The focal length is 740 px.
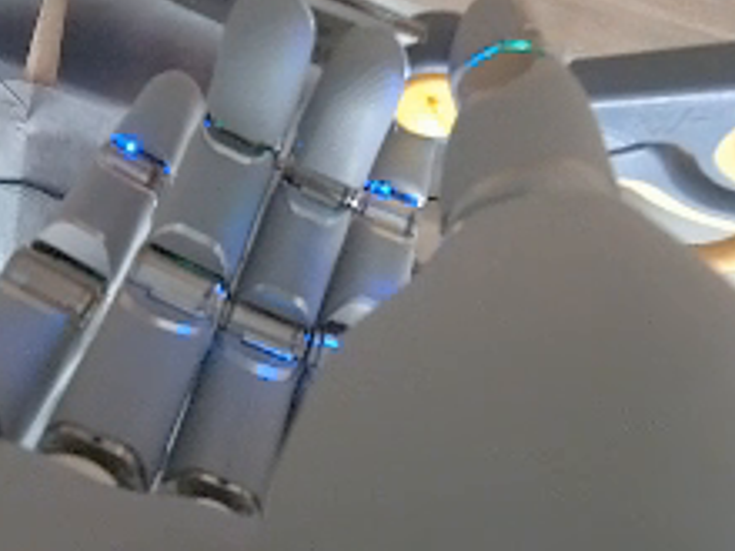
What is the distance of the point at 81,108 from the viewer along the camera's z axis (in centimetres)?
70.7

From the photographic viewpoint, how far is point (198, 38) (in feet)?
2.265

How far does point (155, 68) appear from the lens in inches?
27.43

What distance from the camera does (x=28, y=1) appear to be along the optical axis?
699 mm

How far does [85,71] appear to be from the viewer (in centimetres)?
70.2

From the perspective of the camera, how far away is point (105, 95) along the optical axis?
703mm
